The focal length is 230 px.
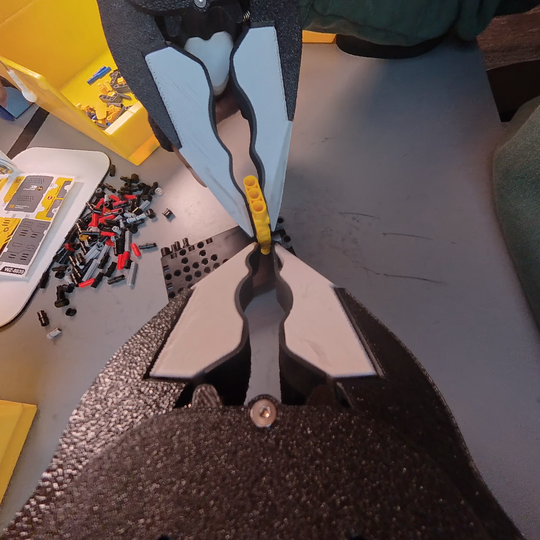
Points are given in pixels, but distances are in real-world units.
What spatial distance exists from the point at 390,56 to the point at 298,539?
15.65 inches

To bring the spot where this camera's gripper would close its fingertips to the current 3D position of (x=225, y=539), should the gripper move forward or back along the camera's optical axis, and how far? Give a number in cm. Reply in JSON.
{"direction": "back", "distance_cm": 11.6}

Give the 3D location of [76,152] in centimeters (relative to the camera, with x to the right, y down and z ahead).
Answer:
(-25.5, -15.5, 29.9)

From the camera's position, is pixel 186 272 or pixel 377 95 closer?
pixel 186 272

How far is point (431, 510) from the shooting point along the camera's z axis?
39 millimetres

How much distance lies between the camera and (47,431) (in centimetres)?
17.8

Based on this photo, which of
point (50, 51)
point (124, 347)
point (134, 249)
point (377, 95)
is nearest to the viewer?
point (124, 347)

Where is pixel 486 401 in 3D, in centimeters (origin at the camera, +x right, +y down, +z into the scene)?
(13.4, 8.1, 14.0)

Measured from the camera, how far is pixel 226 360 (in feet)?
0.22

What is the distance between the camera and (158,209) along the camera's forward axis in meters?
0.24

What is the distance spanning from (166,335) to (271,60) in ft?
0.46

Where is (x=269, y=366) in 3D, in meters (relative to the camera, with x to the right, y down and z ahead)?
(0.000, 0.072, 0.169)

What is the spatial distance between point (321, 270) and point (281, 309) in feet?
0.15

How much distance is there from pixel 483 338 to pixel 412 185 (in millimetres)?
133

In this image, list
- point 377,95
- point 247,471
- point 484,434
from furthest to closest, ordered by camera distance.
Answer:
1. point 377,95
2. point 484,434
3. point 247,471

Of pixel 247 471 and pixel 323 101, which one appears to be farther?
pixel 323 101

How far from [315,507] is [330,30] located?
1.093 feet

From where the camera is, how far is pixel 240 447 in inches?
1.83

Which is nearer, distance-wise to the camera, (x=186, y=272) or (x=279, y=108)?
(x=279, y=108)

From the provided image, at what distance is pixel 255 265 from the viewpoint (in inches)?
4.93

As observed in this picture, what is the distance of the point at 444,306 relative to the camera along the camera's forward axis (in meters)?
0.16

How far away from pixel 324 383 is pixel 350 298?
3.9 centimetres

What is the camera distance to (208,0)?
103 mm

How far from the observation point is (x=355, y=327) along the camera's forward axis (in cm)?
7.9

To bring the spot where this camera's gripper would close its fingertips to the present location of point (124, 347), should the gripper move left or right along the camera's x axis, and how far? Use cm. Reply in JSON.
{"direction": "left", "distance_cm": 4.7}

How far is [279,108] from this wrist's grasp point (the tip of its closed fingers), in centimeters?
7.9

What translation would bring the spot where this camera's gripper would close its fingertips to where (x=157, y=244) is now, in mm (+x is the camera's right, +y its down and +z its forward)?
(-113, -11, 75)
